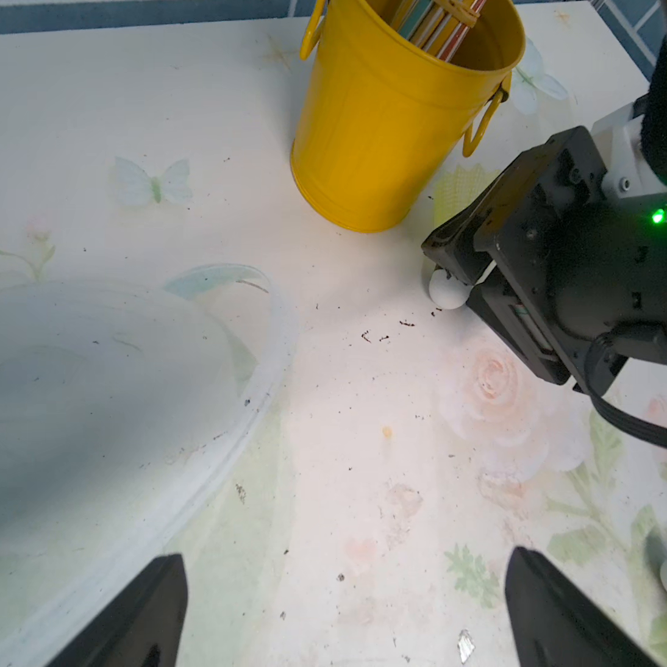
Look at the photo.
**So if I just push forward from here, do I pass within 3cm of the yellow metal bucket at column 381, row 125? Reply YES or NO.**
NO

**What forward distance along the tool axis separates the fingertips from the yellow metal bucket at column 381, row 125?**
approx. 6.3in

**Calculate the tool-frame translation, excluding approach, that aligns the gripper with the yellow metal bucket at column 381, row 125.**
right 0.7in, up 3.1in

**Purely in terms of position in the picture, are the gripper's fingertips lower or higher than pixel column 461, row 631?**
higher

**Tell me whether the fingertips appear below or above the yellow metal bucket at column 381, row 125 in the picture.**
below

